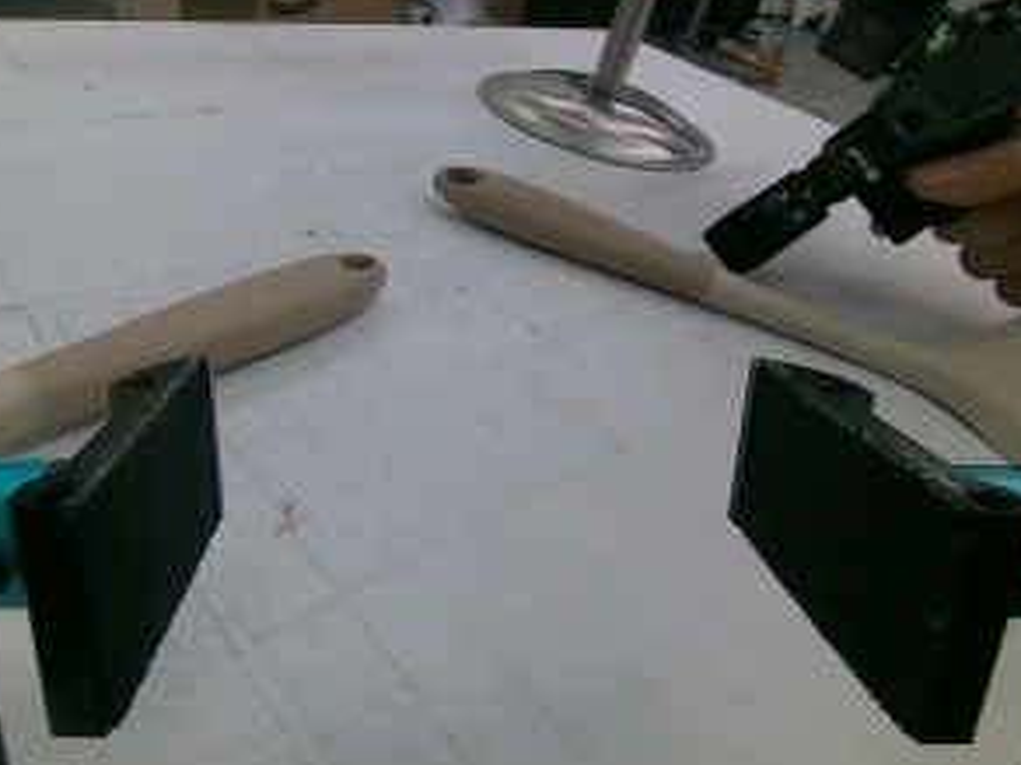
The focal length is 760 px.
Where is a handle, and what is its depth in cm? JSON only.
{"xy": [239, 323], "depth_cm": 20.6}
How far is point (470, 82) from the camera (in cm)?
49.7
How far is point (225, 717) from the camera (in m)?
0.135
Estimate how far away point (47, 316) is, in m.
0.215
